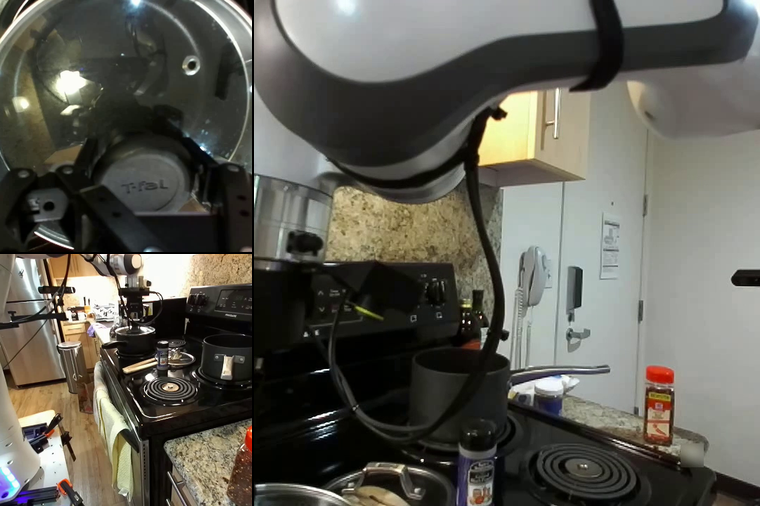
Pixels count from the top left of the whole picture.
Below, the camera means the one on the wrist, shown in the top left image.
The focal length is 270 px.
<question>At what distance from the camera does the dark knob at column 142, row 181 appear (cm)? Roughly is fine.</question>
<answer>It's about 15 cm away.</answer>
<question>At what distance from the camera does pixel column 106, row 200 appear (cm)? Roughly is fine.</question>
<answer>It's about 9 cm away.</answer>
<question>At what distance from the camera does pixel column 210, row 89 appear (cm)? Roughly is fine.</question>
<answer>It's about 20 cm away.</answer>
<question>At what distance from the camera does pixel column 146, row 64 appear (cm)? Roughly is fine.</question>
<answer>It's about 18 cm away.</answer>
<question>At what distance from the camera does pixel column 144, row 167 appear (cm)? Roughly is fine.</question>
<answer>It's about 14 cm away.</answer>
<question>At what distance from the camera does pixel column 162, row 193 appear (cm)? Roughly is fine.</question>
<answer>It's about 15 cm away.</answer>
